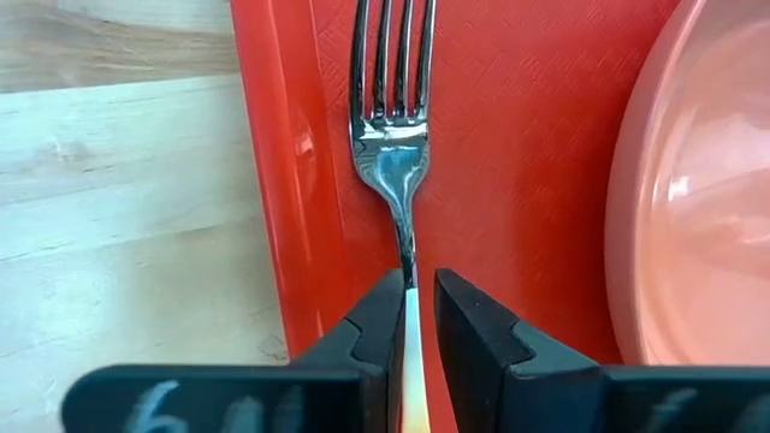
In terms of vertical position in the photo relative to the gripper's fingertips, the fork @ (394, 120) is further up.
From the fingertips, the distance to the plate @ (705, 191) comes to 13.8 centimeters.
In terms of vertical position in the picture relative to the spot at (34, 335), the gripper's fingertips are further up.
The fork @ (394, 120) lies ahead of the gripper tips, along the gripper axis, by 3.2 centimeters.
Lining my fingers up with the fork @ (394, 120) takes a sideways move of 0.8 centimeters to the left.
